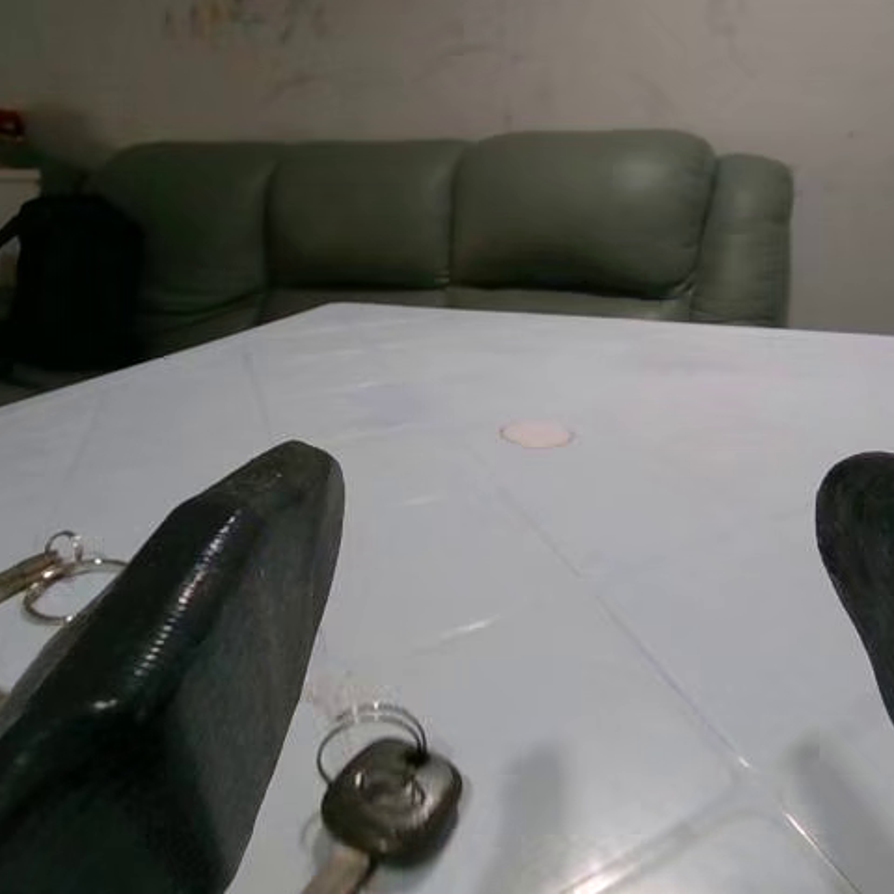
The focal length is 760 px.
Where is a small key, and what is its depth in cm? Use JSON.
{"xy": [392, 805], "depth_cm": 19.2}
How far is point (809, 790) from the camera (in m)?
0.21
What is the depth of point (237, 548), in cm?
6.8
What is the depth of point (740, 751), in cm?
22.6
